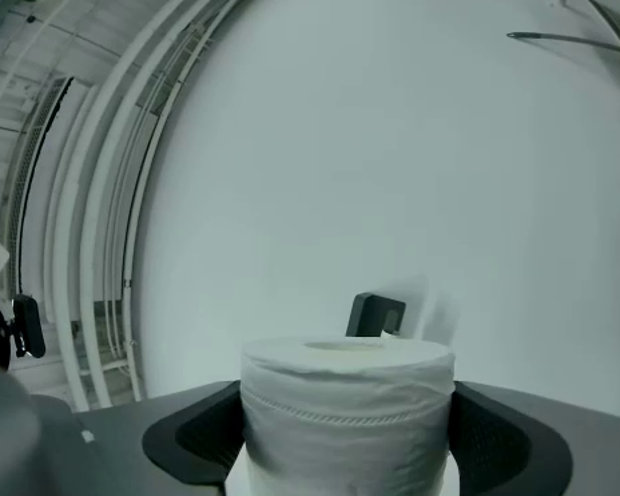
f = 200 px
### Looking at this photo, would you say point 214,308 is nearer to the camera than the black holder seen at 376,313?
no

